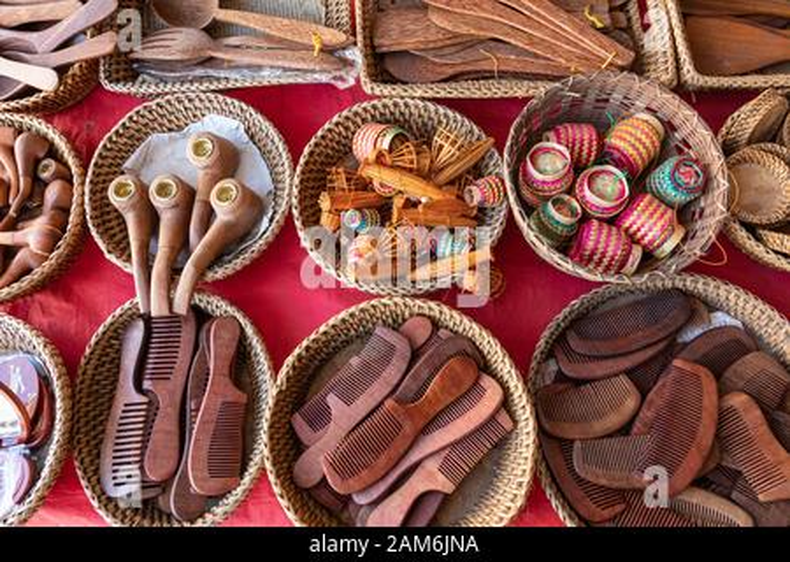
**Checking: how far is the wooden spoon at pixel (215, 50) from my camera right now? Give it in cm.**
Depth: 93.5 centimetres.

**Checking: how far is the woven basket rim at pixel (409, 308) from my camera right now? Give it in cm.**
Depth: 83.2 centimetres.

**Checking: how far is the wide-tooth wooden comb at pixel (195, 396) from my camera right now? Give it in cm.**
Depth: 83.0 centimetres.

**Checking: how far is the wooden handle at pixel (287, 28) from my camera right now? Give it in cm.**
Depth: 92.6 centimetres.

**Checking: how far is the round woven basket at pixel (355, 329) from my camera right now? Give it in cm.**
Depth: 85.5 centimetres.

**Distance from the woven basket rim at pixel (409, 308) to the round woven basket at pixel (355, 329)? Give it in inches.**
roughly 2.4 inches

